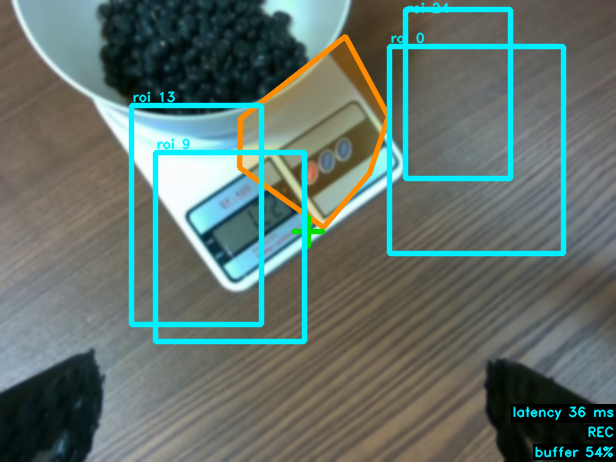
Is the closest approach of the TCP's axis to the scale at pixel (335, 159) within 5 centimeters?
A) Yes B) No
A) Yes
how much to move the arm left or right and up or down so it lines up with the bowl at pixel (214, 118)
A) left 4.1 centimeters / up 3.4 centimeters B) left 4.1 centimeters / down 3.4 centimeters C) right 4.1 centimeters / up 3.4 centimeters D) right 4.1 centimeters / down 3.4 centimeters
A) left 4.1 centimeters / up 3.4 centimeters
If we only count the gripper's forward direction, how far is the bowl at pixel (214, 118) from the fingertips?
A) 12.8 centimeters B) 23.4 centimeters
A) 12.8 centimeters
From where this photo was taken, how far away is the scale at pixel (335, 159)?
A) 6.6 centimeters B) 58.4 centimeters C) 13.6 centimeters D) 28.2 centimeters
D) 28.2 centimeters
